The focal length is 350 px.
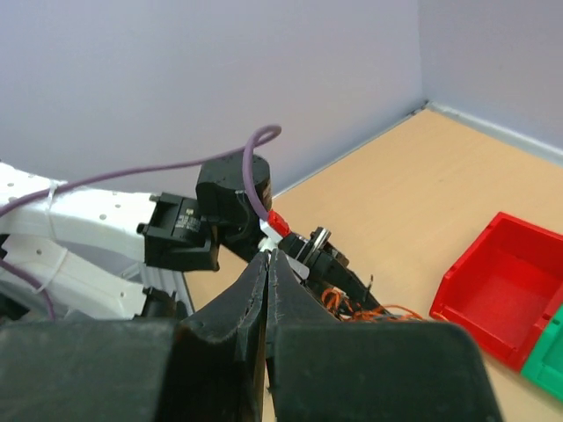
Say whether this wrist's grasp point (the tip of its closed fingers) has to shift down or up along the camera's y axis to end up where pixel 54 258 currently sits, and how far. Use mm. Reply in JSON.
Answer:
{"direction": "down", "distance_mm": 37}

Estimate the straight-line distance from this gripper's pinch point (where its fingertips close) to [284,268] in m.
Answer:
0.031

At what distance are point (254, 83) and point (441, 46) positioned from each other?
1.403 ft

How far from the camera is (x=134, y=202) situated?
37.2 centimetres

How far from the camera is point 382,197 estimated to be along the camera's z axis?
0.706 metres

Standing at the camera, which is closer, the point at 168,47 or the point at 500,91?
the point at 168,47

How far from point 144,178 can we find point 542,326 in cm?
70.5

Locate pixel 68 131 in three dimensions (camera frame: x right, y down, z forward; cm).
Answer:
(-38.9, -14.8, 62.1)

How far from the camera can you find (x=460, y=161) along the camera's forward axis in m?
0.704

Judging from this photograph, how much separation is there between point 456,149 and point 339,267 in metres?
0.545

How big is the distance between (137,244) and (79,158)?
1.304ft

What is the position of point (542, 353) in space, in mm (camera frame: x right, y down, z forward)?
(291, 158, 385)

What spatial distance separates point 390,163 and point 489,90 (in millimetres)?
247

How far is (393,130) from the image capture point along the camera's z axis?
0.844 m

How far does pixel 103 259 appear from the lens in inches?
31.40

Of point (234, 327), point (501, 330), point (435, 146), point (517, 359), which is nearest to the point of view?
point (234, 327)

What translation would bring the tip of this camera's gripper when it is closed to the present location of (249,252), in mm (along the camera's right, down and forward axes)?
(-31, 22, 220)

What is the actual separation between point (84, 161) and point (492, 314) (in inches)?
29.11

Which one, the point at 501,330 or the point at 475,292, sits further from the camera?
the point at 475,292

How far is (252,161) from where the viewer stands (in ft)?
1.058

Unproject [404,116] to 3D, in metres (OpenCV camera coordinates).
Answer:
(0.320, -0.257, 0.917)

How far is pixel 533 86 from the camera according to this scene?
624 mm

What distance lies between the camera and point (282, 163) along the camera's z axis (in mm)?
845

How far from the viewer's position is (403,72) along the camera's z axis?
845 millimetres

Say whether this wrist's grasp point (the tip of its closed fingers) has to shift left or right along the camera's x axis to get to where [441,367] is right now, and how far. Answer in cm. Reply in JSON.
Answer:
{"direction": "right", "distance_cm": 1.9}

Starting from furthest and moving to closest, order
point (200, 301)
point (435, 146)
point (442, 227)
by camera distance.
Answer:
point (435, 146) > point (200, 301) > point (442, 227)

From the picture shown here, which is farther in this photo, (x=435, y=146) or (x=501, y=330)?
(x=435, y=146)
